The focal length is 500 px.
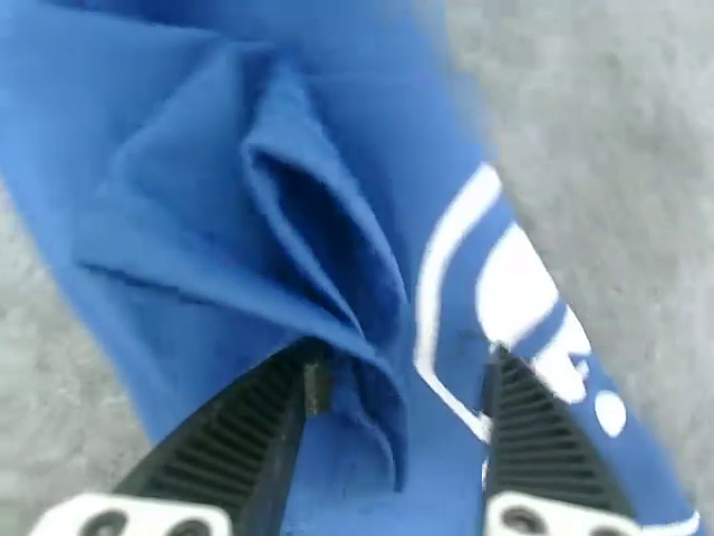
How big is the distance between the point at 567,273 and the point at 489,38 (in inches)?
2.71

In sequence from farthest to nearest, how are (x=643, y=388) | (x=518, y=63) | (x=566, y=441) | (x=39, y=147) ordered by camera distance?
(x=643, y=388) > (x=518, y=63) > (x=39, y=147) > (x=566, y=441)

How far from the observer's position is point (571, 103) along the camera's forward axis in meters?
0.139

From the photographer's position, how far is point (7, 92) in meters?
0.107

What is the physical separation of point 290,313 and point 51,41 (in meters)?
0.075

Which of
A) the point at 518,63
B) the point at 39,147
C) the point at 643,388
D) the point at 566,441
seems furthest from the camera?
the point at 643,388

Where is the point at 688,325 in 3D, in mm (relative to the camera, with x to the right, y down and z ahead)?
(98, 17, 154)

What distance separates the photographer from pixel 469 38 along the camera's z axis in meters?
0.133

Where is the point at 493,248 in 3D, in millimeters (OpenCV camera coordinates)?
(32, -5, 129)

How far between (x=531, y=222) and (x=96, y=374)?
5.15 inches

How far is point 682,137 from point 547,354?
0.073m

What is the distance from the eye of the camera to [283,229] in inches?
4.35

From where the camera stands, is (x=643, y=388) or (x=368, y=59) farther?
(x=643, y=388)

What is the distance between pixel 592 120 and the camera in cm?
14.0

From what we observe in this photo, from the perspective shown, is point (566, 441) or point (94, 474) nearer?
point (566, 441)

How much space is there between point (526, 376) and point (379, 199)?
53mm

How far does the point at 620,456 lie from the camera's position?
0.478ft

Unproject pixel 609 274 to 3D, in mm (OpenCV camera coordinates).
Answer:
(71, 2, 149)

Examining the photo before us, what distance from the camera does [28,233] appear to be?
13.3 centimetres

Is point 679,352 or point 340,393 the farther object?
point 679,352

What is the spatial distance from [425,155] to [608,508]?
7.9 cm

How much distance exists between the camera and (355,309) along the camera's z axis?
0.124 m

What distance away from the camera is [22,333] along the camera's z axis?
13.9cm
